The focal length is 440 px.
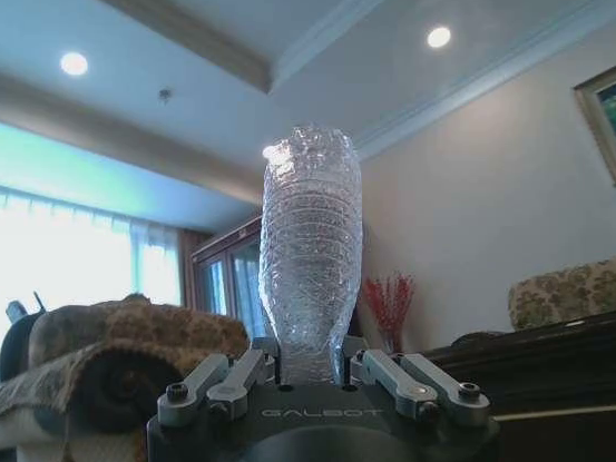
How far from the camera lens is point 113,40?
8.025 ft

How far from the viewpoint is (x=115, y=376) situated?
0.990 m

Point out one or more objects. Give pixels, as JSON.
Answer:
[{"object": "bottle", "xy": [310, 256]}]

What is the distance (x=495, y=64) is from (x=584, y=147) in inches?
34.23

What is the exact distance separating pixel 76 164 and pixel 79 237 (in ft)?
2.836

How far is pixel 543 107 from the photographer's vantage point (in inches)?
110.16

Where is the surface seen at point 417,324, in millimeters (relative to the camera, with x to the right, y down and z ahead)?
(753, 651, 3040)

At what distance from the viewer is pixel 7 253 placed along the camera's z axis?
3206 millimetres

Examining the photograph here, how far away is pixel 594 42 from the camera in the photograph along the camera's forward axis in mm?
2685

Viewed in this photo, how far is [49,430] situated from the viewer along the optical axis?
1023 mm

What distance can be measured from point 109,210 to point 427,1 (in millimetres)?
3043

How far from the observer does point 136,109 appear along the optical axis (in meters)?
2.993

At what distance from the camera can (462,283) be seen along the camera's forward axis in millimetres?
2900

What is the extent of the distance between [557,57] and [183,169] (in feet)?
9.007

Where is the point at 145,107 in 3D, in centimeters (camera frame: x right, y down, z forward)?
(-112.6, -85.6, 298.4)

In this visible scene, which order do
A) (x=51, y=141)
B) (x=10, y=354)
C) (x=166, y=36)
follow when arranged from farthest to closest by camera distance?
(x=51, y=141), (x=166, y=36), (x=10, y=354)

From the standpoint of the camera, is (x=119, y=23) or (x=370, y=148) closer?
(x=119, y=23)

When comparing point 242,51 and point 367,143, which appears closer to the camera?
point 242,51
